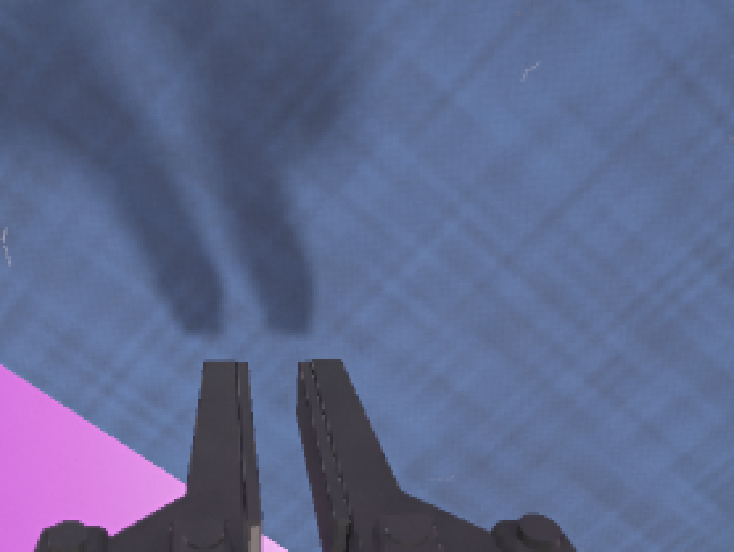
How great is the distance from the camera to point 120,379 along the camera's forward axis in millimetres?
130

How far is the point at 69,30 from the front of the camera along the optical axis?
10.6 cm

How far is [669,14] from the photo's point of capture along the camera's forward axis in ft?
0.41

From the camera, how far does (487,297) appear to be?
13.8cm

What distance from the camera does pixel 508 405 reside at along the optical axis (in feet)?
0.49

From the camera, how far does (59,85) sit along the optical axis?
0.11m
